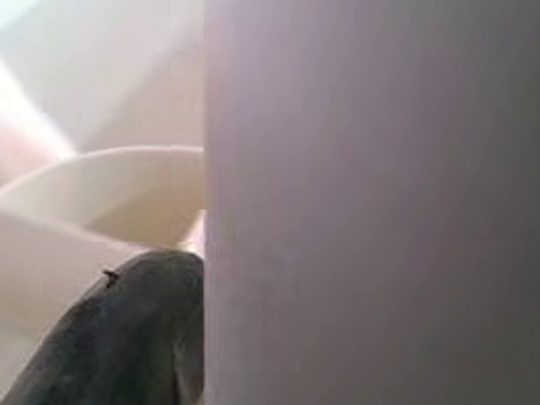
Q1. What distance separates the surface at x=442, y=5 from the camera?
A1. 4.4cm

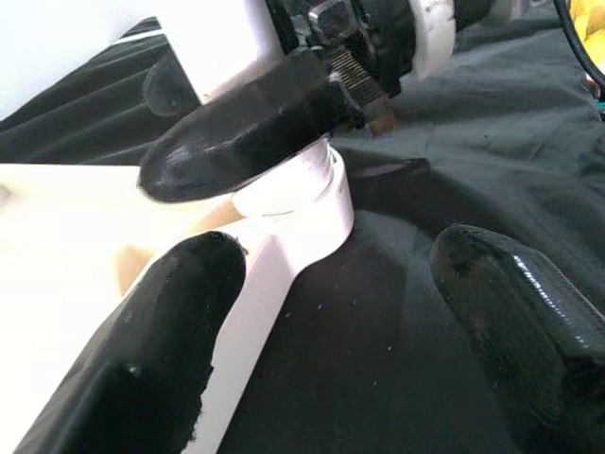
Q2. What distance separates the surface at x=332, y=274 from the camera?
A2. 20.0cm

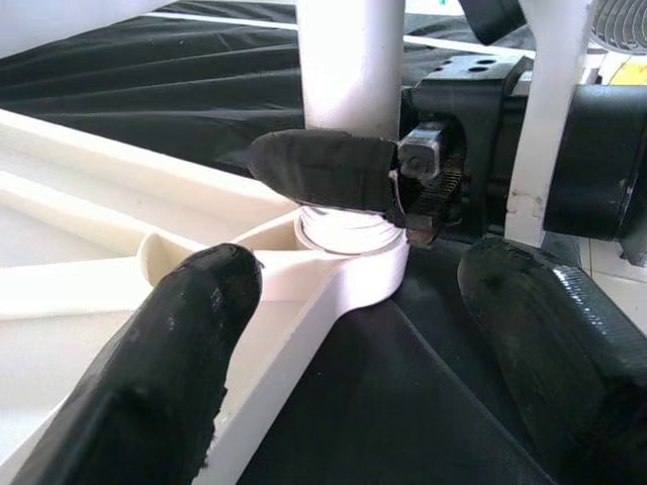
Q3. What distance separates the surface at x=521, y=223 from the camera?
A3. 11.6cm

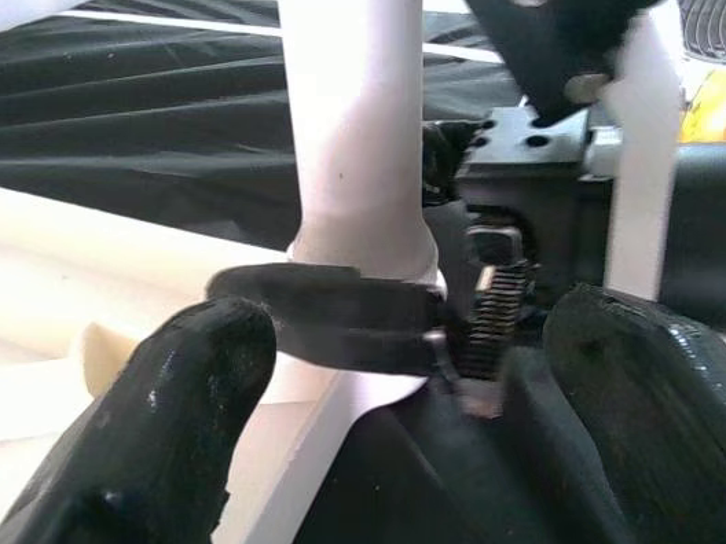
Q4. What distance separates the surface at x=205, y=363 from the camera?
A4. 7.3cm

